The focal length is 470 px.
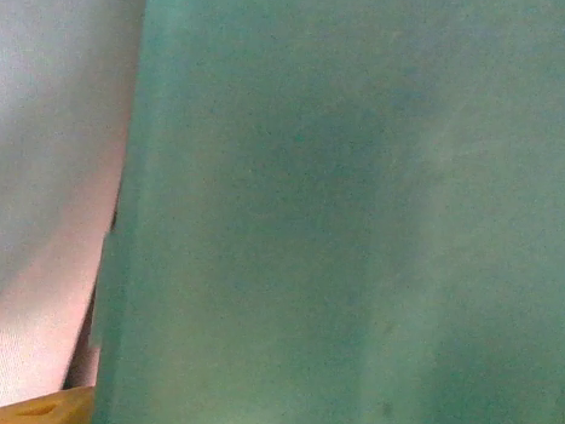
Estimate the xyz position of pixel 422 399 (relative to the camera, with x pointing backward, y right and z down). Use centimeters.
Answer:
(-6.6, 2.0, 2.7)

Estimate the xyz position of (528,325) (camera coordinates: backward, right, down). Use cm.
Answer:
(-6.6, 3.6, 1.7)

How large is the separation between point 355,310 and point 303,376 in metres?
0.012

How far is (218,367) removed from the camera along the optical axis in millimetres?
68

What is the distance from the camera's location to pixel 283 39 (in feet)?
0.217

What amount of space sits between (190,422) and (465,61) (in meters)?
0.064

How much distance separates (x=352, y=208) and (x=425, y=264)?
1.3 cm

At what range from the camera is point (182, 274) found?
68 mm

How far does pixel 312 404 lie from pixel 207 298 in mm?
21

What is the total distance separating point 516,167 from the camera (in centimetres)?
6.4

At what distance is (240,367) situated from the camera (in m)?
0.068

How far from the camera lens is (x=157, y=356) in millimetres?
68

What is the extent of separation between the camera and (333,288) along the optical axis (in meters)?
0.067

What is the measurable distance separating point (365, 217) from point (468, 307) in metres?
0.020

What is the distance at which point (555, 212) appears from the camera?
65 mm

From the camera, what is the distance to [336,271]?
0.066 meters

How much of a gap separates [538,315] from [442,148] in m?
0.028

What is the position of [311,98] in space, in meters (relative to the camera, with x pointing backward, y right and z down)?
(-0.066, 0.004, -0.016)
